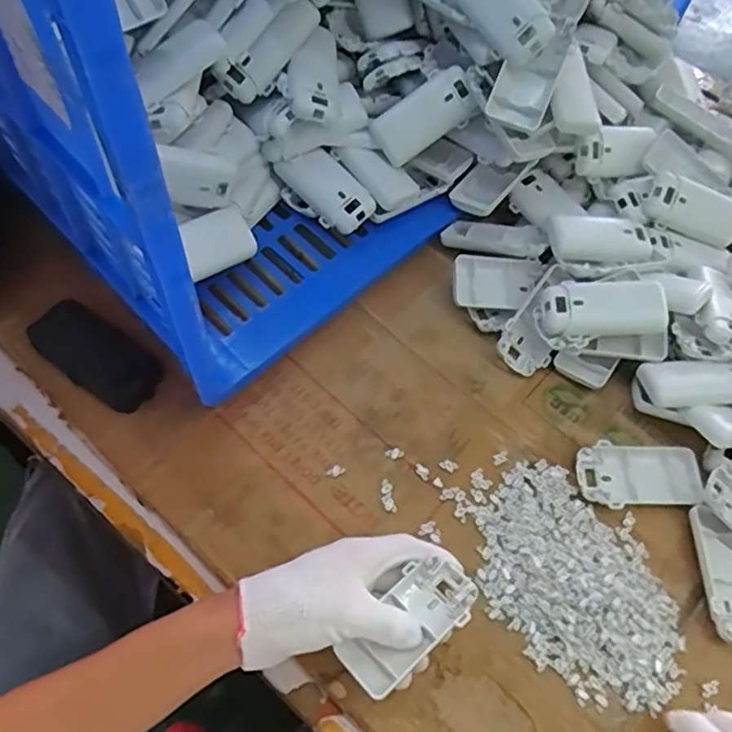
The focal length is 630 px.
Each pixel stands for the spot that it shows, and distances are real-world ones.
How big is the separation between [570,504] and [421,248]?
0.25 meters

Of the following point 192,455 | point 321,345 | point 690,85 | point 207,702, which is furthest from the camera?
point 207,702

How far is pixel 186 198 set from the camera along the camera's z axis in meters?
0.47

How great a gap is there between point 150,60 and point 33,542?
1.457ft

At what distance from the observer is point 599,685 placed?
0.42 m

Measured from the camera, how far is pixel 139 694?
0.36 metres

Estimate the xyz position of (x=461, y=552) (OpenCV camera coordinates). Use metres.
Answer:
(0.070, 0.136, 0.459)

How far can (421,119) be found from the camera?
53.8 centimetres

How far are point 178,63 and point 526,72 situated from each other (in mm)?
266

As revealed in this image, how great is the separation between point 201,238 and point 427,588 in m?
0.31

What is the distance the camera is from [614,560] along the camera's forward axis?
0.45 metres

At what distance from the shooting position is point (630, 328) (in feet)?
1.65

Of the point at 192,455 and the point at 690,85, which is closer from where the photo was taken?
the point at 192,455

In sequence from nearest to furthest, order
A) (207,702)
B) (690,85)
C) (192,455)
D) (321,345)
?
(192,455), (321,345), (690,85), (207,702)

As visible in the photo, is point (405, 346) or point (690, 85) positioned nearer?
point (405, 346)

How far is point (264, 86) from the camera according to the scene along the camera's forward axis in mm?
509

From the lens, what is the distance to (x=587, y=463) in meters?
0.49

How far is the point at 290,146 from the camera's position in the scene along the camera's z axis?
20.78 inches

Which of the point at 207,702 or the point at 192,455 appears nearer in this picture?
the point at 192,455

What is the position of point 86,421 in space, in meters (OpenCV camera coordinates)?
(-0.219, 0.043, 0.492)

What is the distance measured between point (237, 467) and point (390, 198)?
0.851 feet

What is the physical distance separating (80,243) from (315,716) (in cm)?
38.0

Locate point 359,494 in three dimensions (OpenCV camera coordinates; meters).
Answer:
(-0.005, 0.098, 0.477)
